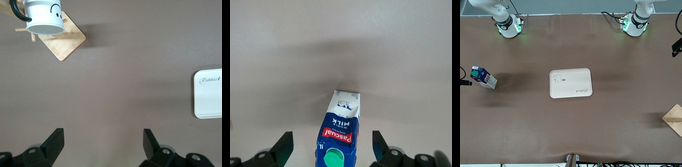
Give me the fingertip distance to the milk at (341, 129). Answer in mm. A rough figure will do. Format: JSON
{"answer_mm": 99}
